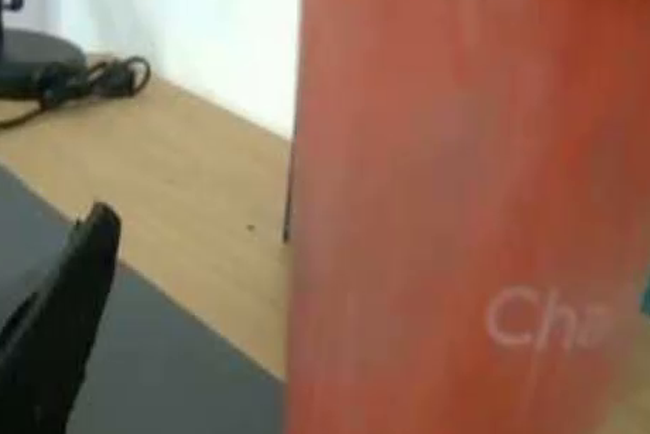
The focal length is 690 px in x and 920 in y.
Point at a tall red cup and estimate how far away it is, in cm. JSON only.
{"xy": [499, 91], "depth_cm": 10.4}
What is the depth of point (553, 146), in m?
0.104
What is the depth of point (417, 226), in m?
0.114
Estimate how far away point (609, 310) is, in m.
0.117
